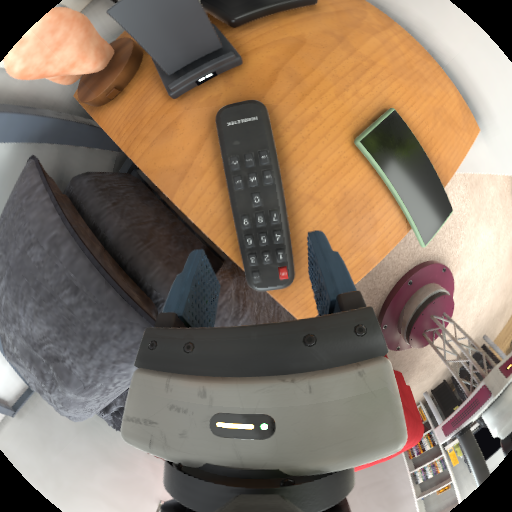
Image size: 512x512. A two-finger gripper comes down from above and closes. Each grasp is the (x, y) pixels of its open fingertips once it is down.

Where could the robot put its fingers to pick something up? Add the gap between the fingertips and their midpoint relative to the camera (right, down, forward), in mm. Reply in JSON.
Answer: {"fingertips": [[387, 205], [430, 156]], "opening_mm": 90, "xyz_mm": [160, -79, 142]}

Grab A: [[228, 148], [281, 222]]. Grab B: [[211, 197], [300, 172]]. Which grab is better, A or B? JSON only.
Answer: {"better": "B", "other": "too_narrow"}

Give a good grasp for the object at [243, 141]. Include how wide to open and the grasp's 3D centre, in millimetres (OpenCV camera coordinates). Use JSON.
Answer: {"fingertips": [[220, 202], [296, 189]], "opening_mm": 68, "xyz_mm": [1, -52, 162]}

